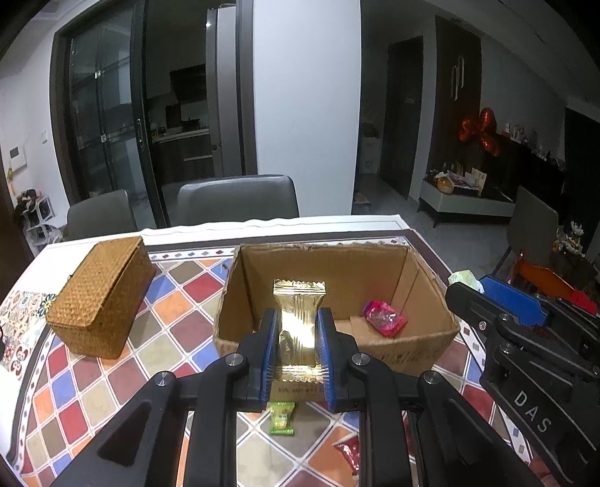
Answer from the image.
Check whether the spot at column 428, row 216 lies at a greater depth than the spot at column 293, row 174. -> yep
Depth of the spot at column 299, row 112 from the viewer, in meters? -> approx. 1.16 m
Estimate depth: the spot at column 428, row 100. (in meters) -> approx. 1.88 m
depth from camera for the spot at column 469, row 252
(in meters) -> approx. 1.80 m
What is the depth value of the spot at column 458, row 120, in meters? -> approx. 1.82 m
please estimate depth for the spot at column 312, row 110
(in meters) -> approx. 1.16 m
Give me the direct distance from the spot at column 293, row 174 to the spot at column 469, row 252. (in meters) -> approx. 1.74 m
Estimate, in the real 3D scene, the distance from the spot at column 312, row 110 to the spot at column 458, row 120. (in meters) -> approx. 1.81 m
